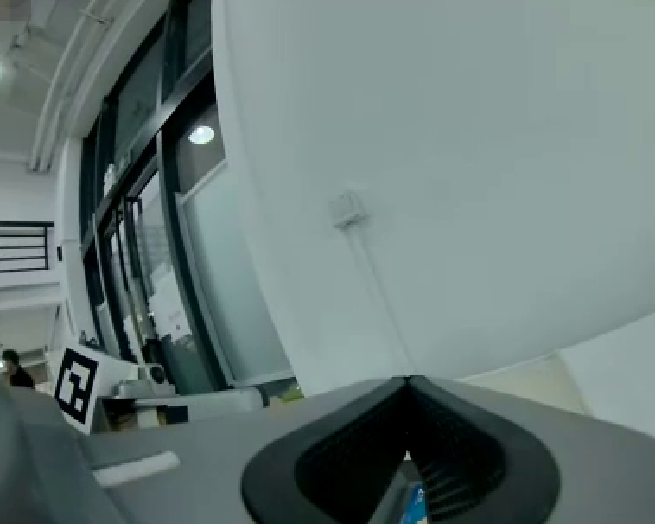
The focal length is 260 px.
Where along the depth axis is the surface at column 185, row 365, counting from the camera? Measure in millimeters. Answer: 1833
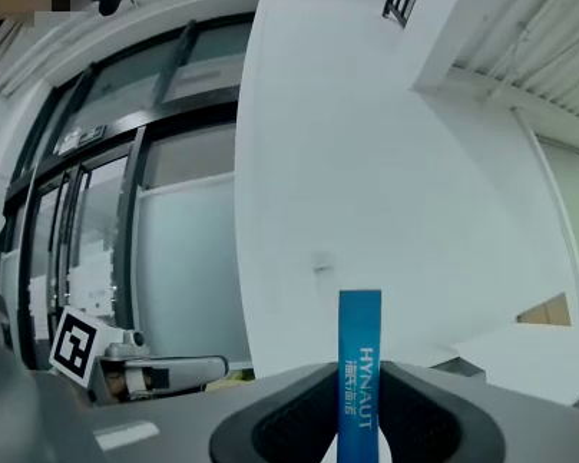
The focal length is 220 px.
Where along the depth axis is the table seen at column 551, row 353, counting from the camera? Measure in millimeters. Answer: 254
